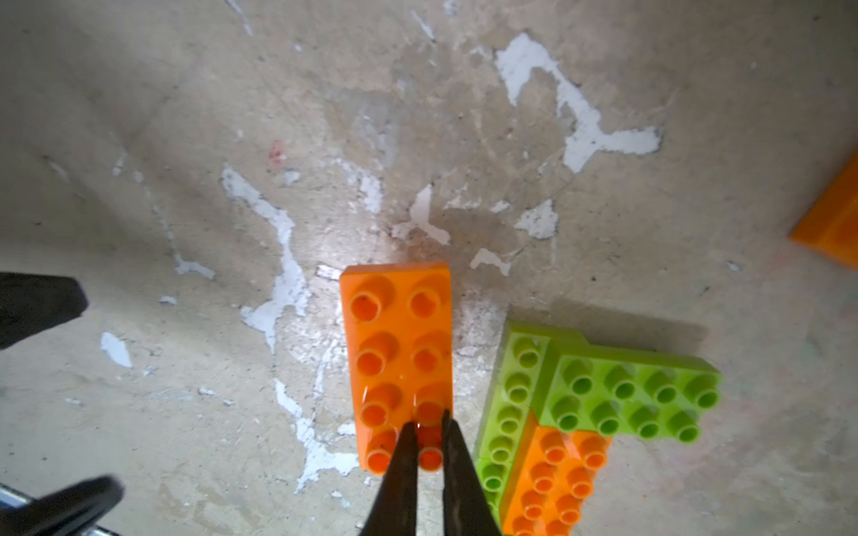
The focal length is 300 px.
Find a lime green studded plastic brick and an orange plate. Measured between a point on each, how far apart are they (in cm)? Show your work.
Lime green studded plastic brick: at (609, 391), depth ≈ 11.1 cm
Orange plate: at (397, 311), depth ≈ 8.7 cm
Offset across the image ≈ 8.2 cm
Depth offset = 11.1 - 8.7 = 2.4 cm
Straight-line distance = √(offset across the image² + depth offset²) = √(8.2² + 2.4²) = 8.5 cm
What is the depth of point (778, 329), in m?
0.13
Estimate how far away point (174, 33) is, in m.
0.10
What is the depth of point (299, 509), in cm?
17.0
